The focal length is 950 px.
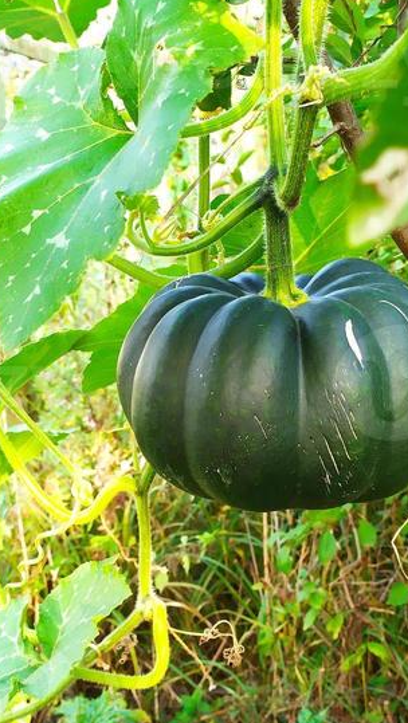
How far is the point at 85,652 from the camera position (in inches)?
32.7

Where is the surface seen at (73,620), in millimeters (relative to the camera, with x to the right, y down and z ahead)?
(-124, 245, 893)

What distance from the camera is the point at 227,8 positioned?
1.61 ft

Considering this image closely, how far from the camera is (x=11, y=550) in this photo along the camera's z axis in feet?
6.97

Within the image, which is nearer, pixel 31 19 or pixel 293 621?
pixel 31 19

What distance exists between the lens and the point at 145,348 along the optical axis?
631mm

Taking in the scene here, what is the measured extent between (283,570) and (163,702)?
707mm

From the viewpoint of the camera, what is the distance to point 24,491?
203 cm

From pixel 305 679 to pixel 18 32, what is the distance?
1396 millimetres

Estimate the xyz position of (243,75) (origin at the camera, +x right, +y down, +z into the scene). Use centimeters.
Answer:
(4, -26, 88)

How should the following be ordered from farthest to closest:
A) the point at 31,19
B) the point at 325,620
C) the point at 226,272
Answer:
the point at 325,620
the point at 31,19
the point at 226,272

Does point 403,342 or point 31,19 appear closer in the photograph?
point 403,342

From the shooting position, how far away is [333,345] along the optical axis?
1.89 ft

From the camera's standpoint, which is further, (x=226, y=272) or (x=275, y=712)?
(x=275, y=712)

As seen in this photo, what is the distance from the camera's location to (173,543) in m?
2.22

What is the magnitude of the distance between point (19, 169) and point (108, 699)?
5.18 ft

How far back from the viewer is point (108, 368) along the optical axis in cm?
82

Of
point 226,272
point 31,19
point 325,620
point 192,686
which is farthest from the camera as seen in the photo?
point 192,686

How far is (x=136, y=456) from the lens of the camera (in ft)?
3.00

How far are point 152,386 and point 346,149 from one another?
9.7 inches

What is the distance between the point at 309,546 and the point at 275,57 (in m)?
1.39

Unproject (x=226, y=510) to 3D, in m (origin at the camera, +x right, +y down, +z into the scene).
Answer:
(0.05, 0.34, 2.18)

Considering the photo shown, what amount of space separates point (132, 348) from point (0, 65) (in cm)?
214
